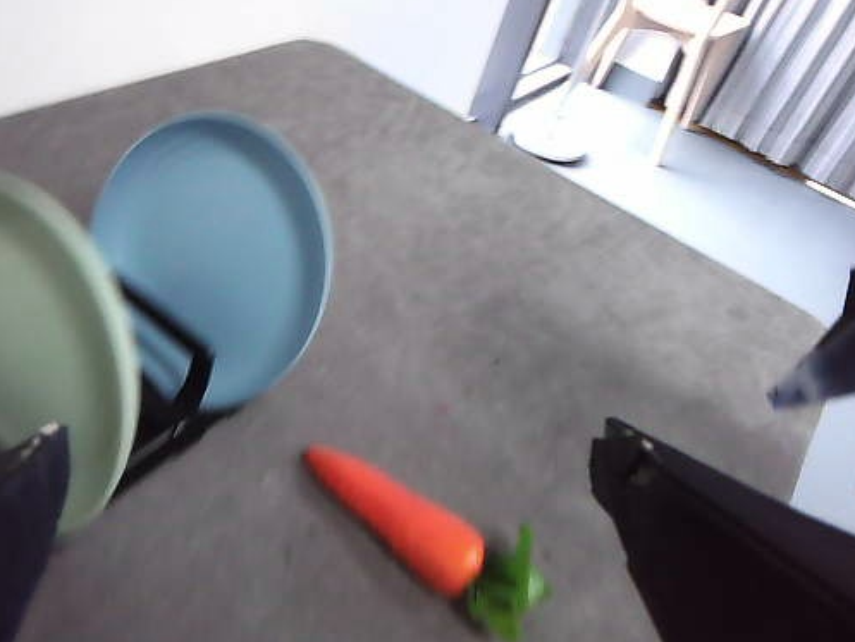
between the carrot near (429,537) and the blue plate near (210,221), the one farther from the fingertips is the blue plate.
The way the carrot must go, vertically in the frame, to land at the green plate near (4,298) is up.
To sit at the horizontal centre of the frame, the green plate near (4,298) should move right.
